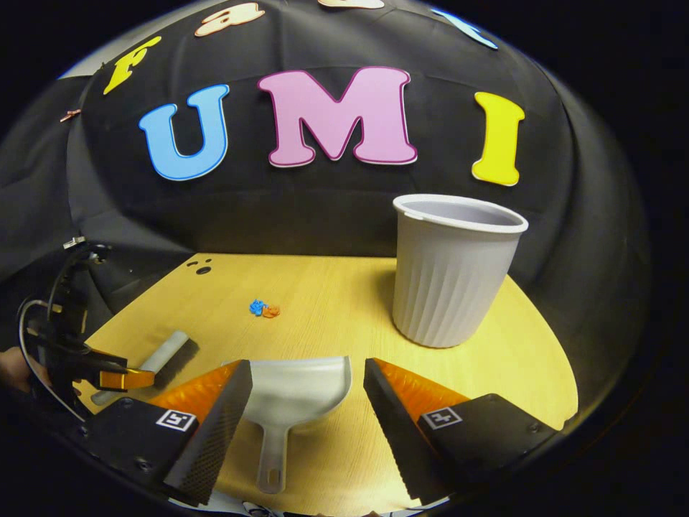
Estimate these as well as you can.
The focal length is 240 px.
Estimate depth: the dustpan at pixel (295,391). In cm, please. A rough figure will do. Approx. 27 centimetres
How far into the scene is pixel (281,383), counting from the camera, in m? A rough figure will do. Approx. 0.28 metres
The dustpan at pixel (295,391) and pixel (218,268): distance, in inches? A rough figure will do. Approx. 20 inches
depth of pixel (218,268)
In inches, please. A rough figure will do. Approx. 25 inches
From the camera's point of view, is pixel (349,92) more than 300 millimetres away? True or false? True
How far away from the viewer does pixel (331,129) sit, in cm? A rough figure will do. Approx. 47 centimetres
